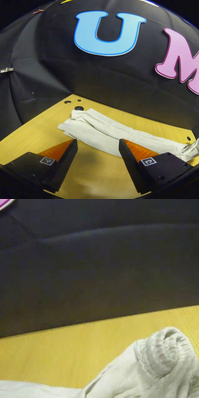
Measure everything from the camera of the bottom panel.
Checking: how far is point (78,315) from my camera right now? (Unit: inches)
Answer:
17.5 in.
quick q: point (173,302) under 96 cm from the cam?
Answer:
Yes.
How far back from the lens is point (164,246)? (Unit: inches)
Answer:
13.2 in.
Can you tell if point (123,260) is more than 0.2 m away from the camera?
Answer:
Yes.
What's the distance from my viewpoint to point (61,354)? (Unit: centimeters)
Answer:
35.9 cm.
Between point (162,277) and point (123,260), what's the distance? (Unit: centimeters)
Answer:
8.6 cm.
